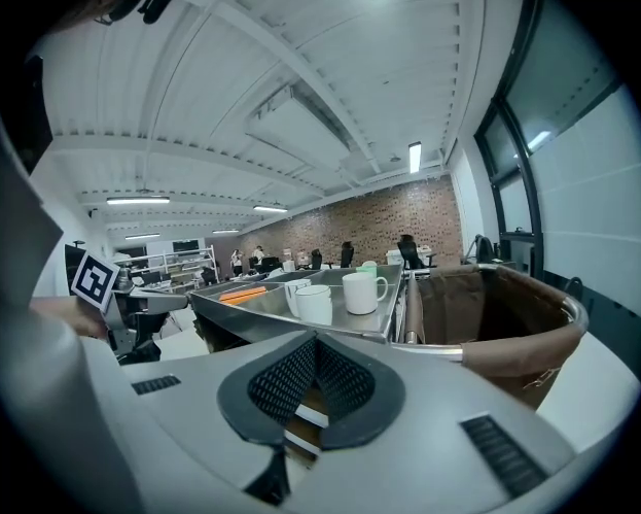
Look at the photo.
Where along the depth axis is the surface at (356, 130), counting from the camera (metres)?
roughly 1.80 m
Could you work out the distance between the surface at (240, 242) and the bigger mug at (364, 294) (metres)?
roughly 5.93 m
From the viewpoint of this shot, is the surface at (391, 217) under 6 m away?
yes
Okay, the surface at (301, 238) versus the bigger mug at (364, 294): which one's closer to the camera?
the bigger mug at (364, 294)
